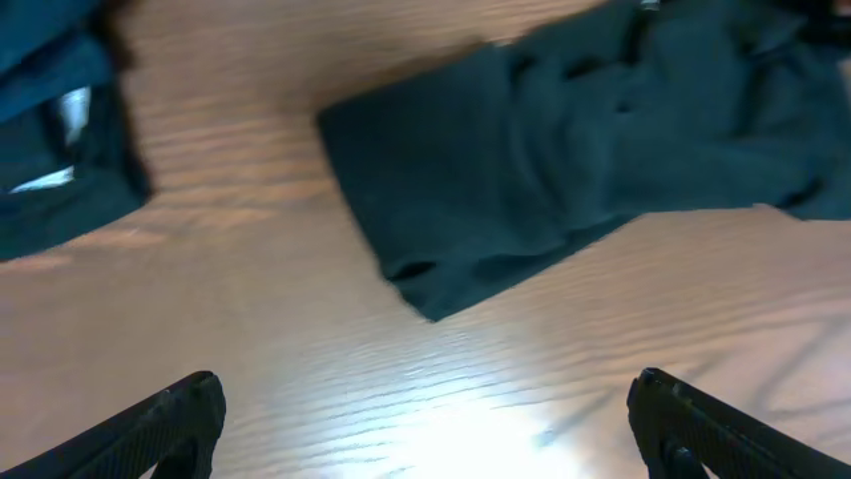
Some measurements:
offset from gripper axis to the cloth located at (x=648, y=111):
15.5 centimetres to the right, 2.0 centimetres up.
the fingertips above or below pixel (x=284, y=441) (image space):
Above.
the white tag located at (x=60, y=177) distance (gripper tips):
28.4 centimetres.
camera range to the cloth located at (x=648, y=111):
30.4 centimetres.
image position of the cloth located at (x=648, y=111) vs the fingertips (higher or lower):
Higher.
